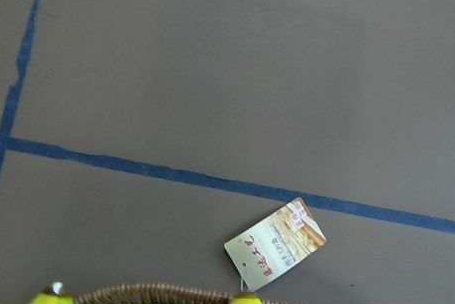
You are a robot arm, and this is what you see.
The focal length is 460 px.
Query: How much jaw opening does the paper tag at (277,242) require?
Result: It measures about 1.7 in.
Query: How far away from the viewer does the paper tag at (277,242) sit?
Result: Estimated at 14.2 in.
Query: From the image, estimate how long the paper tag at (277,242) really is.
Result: Around 2.8 in, longest side.
